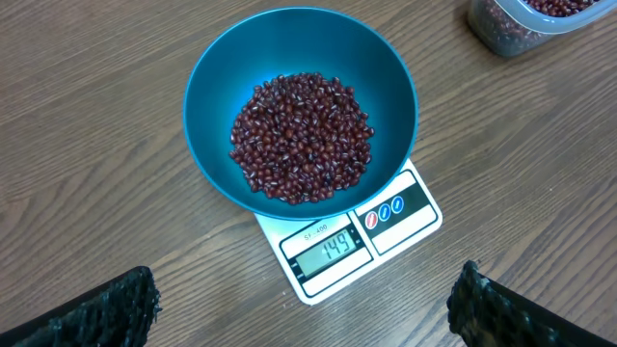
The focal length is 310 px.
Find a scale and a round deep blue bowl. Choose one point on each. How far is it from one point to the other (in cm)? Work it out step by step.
Scale: at (329, 250), depth: about 28.0 cm
Round deep blue bowl: at (292, 40), depth: about 27.1 cm
Offset in the image plane: about 18.7 cm
Depth offset = 28.0 - 27.1 = 0.9 cm
Straight-line distance = sqrt(offset in the image plane^2 + depth offset^2) = sqrt(18.7^2 + 0.9^2) = 18.7 cm
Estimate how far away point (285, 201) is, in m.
0.262
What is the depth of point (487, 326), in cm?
8.0
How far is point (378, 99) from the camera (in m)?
0.273
